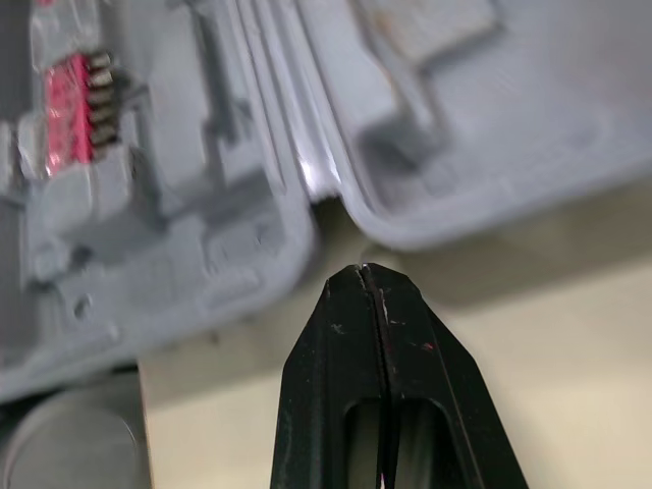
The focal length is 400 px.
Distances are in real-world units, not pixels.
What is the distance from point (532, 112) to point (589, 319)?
0.152 ft

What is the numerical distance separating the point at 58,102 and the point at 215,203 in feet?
0.250

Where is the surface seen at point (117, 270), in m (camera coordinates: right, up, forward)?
(-0.064, -0.008, 0.121)

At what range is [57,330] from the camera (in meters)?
0.124

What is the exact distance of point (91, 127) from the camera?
13.0 centimetres

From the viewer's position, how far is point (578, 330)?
0.080 meters

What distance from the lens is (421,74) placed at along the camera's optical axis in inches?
3.90

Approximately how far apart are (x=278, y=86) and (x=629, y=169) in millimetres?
76

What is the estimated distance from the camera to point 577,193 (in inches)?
2.76

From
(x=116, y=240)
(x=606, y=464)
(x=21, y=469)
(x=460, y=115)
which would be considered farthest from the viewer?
(x=21, y=469)

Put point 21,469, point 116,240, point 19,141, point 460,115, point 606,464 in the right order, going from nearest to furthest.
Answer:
point 606,464, point 460,115, point 116,240, point 19,141, point 21,469

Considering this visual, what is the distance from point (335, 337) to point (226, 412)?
0.053 meters

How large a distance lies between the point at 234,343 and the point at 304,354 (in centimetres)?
4.3

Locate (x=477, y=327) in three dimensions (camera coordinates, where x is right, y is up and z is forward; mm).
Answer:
(32, -18, 86)

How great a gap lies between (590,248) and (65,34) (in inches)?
6.92

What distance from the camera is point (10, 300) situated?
13.1 cm

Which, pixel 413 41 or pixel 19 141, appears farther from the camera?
pixel 19 141

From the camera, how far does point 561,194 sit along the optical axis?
0.071 m

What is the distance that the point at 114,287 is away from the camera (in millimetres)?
121

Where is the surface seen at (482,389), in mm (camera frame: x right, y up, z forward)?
(23, -22, 61)

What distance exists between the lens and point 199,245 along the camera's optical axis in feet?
0.369

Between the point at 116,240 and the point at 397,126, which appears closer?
the point at 397,126
